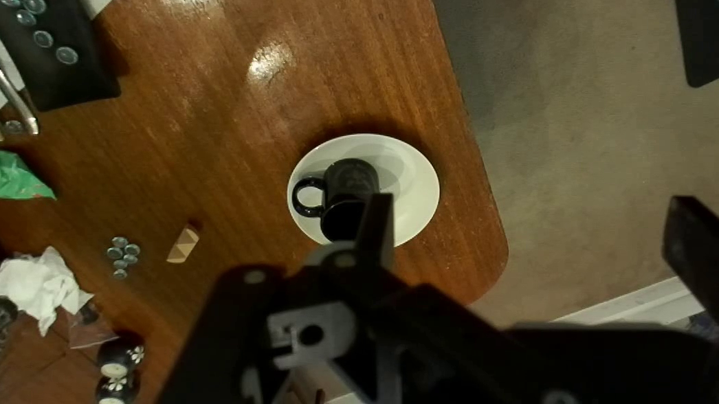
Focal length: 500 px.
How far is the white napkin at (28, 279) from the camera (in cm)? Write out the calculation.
Physical size ≈ 10.6 cm
Edge pixels: (11, 259), (56, 313)
Apparent size = sqrt((56 - 11)^2 + (313 - 259)^2) = 70 px
Distance from the camera = focal length * physical size / apparent size = 500 * 10.6 / 70 = 75.7 cm
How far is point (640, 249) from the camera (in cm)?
225.3
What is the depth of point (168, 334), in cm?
89.0
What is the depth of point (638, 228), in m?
2.17
